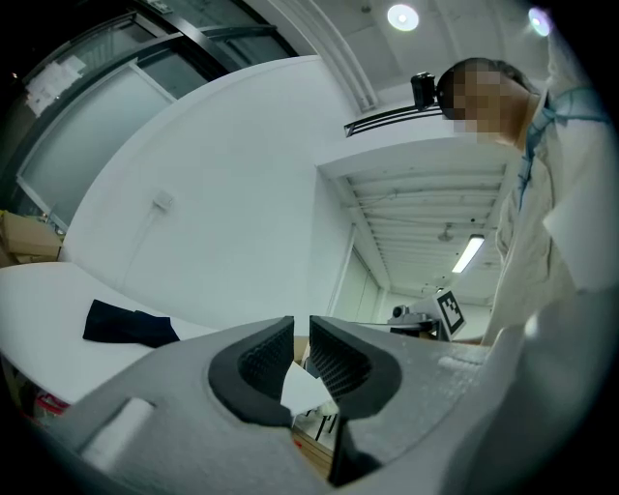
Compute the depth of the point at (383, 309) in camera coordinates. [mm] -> 4088
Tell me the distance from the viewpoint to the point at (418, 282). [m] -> 3.684
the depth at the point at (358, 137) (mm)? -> 1298
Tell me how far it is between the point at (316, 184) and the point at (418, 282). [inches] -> 168.0
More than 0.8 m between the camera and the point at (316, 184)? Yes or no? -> yes
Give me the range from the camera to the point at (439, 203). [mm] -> 1451
